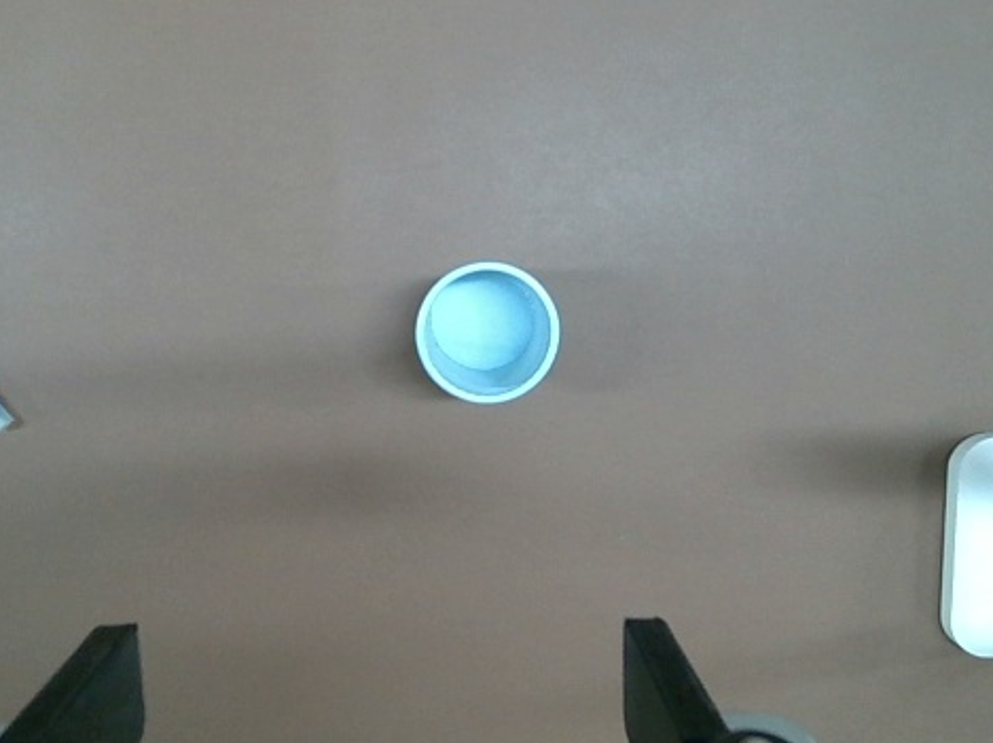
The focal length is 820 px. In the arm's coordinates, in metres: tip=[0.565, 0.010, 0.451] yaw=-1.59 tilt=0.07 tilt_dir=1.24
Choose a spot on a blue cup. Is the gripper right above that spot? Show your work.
Blue cup: pixel (485, 335)
Spot straight below the gripper: (455, 378)
Offset right in the picture ≈ 0.020 m
Offset up in the picture ≈ 0.020 m
Picture right, in the arm's axes = (cos(yaw), sin(yaw)) = (cos(-1.59), sin(-1.59)) = (-0.019, -1.000)
Picture up, in the arm's axes = (-sin(yaw), cos(yaw)) = (1.000, -0.019)
Move = offset right · picture right + offset up · picture up = 0.020 · (-0.019, -1.000) + 0.020 · (1.000, -0.019) = (0.020, -0.020) m
Goal = tip + move = (0.565, 0.010) + (0.020, -0.020) = (0.585, -0.010) m
Distance to move = √(0.020² + (-0.020)²) = 0.028 m
Lined up (within 0.02 m)? 0.028 ≥ 0.02, so no
